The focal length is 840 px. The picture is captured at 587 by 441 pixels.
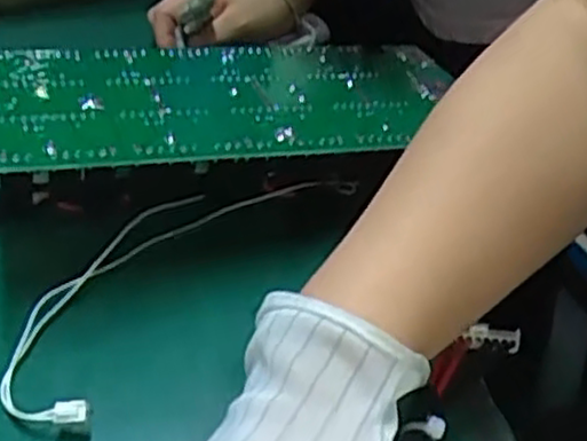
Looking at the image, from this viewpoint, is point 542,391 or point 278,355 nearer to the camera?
point 278,355

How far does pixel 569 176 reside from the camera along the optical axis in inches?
13.42

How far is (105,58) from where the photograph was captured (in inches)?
19.27

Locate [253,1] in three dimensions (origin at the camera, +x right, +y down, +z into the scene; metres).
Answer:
(-0.031, -0.167, 0.635)

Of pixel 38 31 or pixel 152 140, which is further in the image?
pixel 38 31

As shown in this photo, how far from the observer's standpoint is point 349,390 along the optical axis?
0.267 metres

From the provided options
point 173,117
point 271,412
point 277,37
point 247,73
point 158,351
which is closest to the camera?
point 271,412

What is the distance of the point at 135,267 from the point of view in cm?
43.9

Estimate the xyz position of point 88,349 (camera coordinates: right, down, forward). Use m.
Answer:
(-0.098, 0.062, 0.394)

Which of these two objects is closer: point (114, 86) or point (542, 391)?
point (114, 86)

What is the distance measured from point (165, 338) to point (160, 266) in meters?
0.059

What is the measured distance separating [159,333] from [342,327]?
15.3cm

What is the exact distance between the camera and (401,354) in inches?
10.63

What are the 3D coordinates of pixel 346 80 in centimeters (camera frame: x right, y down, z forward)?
(3.2, -8.5, 51.2)

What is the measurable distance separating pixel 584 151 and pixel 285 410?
16.9 centimetres

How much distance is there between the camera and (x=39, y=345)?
0.387 m

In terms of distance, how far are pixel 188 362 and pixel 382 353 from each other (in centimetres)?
15.2

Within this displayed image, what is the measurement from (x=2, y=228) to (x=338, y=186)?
0.191 metres

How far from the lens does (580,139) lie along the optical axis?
1.119ft

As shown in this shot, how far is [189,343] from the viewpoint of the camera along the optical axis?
1.315 feet

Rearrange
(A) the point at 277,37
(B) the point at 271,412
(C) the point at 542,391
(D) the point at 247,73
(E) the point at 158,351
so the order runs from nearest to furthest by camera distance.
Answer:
(B) the point at 271,412
(E) the point at 158,351
(D) the point at 247,73
(C) the point at 542,391
(A) the point at 277,37

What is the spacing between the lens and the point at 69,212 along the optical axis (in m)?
0.447

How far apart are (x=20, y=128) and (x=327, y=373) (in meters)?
0.226
